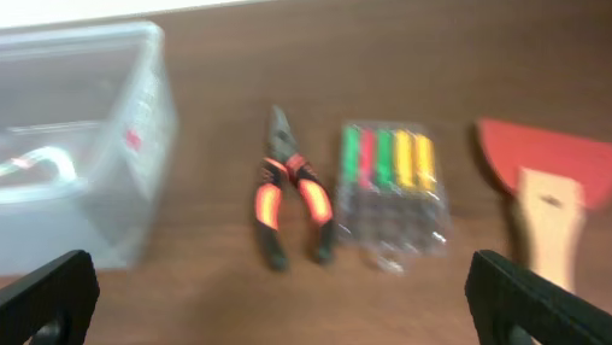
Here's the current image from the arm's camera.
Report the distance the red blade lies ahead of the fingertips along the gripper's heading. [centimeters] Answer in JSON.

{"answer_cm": 18.4}

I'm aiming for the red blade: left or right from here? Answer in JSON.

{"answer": "right"}

